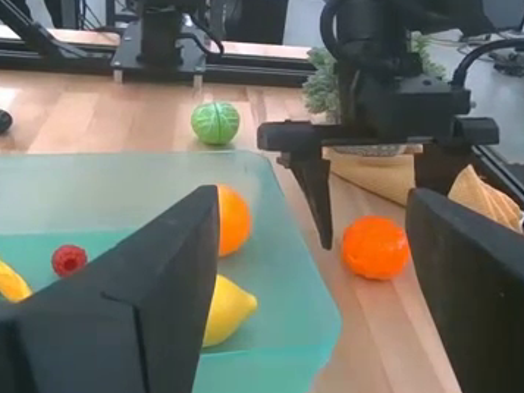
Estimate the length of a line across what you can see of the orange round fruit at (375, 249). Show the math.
True size ≈ 4.9 cm
Edges: (375, 216), (375, 279)
Apparent size = 279 − 216 = 63 px
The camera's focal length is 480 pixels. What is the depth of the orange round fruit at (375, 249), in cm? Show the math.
Distance from the camera = focal length × true size / apparent size = 480 × 4.9 / 63 = 37.3 cm
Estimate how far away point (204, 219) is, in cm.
9.1
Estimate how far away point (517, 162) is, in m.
2.394
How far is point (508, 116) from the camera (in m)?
2.926
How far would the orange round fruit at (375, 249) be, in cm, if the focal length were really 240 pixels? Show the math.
Distance from the camera = focal length × true size / apparent size = 240 × 4.9 / 63 = 18.7 cm
